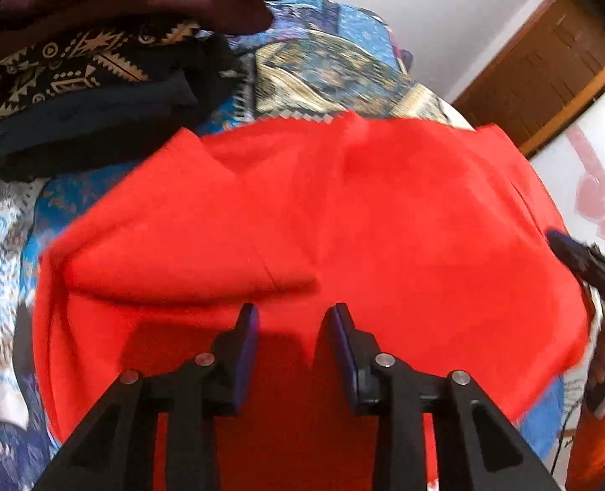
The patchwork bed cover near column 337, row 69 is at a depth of 9 in.
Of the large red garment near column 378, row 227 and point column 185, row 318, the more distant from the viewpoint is the large red garment near column 378, row 227.
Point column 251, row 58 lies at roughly 9 in from the camera.
